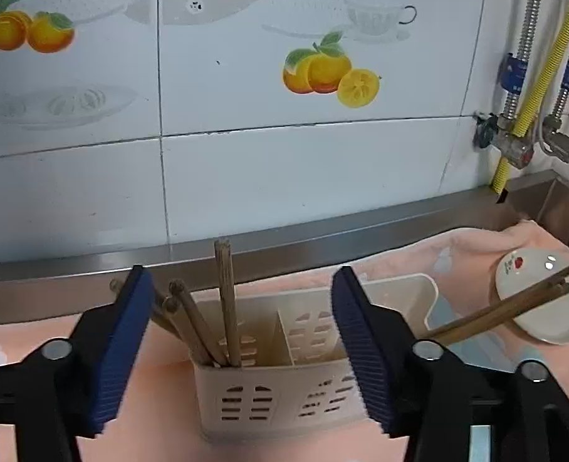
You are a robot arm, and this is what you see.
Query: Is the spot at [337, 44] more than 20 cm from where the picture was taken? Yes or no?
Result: yes
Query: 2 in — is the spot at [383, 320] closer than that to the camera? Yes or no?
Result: no
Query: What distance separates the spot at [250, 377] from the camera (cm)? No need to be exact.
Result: 24 cm
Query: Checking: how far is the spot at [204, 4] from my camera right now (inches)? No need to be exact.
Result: 9 in
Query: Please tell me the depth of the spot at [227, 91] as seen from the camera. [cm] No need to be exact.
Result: 28 cm
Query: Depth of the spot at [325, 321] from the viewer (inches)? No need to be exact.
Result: 13 in
